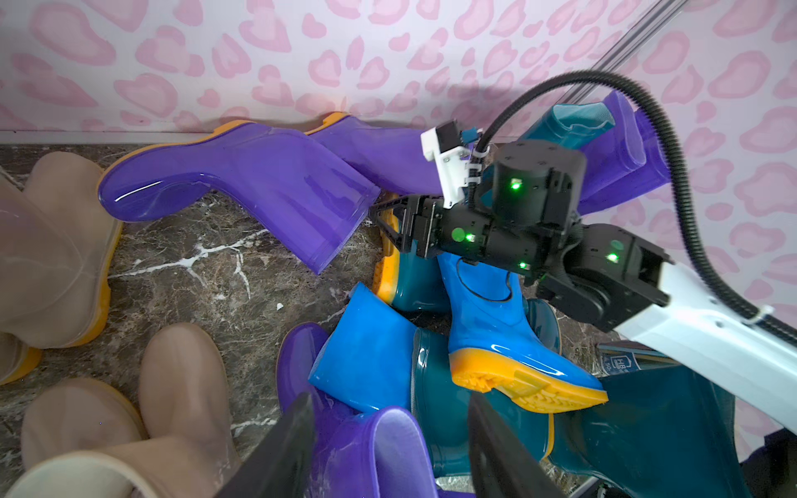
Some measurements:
Robot self-check: advance 38 centimeters in gripper direction; still short of the blue rain boot at (366, 357)? (Y/N) -> N
The blue rain boot at (366, 357) sideways from the fingers: how far? Measure in cm. Reply in plain English. -> Close to 3.0 centimeters to the left.
